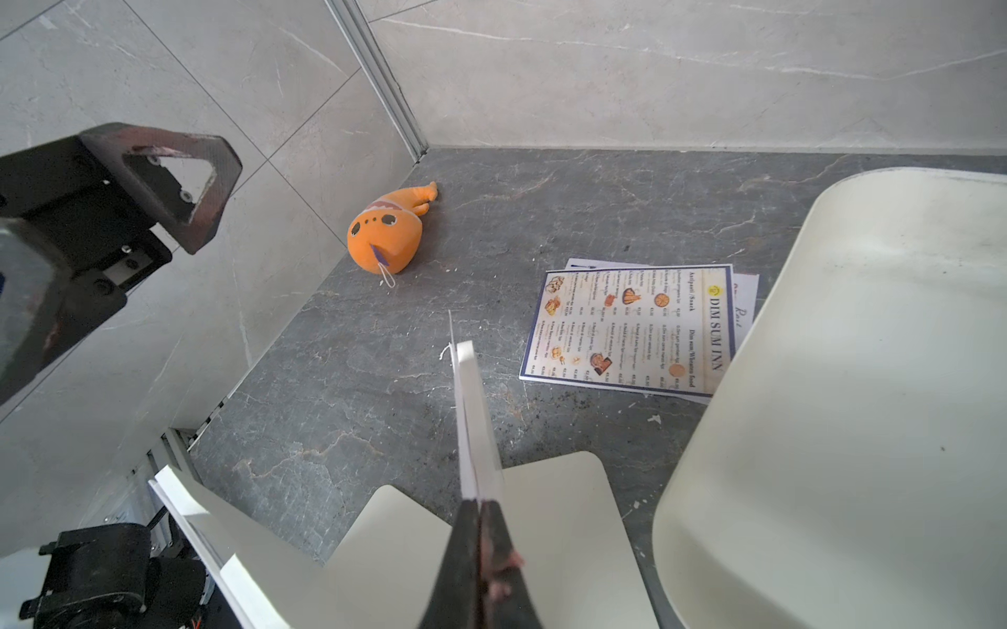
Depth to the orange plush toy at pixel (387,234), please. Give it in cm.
About 52.3 cm.
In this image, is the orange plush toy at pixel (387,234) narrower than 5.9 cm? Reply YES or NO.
NO.
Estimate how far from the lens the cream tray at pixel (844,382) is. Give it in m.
About 0.281 m.
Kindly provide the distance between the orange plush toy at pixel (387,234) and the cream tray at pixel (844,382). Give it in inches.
About 20.5 in.
